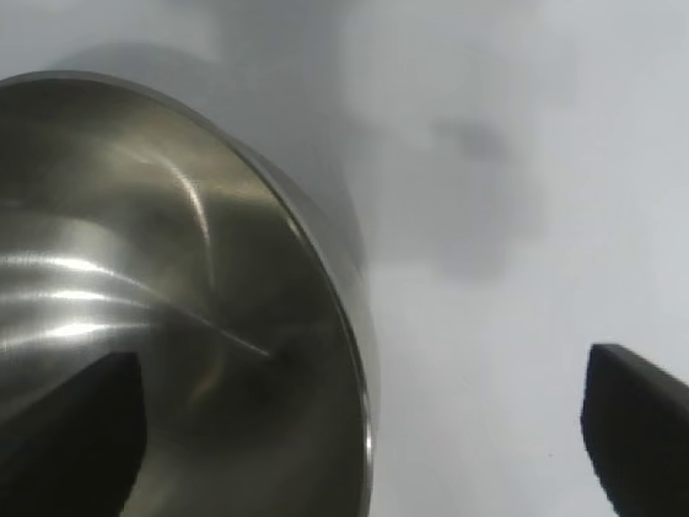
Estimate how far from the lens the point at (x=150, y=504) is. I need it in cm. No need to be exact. Looks like 24 cm.
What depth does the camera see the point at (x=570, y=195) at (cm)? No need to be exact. Approximately 22 cm.
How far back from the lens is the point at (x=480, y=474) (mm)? Looks like 239 mm.
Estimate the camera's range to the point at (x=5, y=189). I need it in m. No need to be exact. Its depth is about 0.22 m.
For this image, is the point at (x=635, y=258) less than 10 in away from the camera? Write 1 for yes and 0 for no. 1
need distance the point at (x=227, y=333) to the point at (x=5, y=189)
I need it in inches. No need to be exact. They're about 4 in apart.
